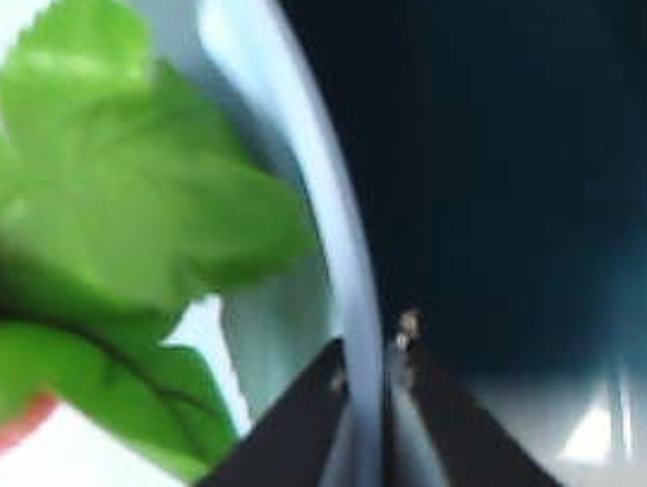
[request] From the camera, how far is the spot at [219, 265]? (in centimetres) Just the number.
[reply] 13.7
[request] Need depth of the spot at [70, 176] from the camera. (in centimetres) Just the number.
[reply] 14.6
[request] Can you tell how far the spot at [487, 310] is from the camera? (in centimetres) Just the number.
[reply] 19.2
[request] The spot at [434, 416] — depth? (in centimetres) Just the number.
[reply] 10.8
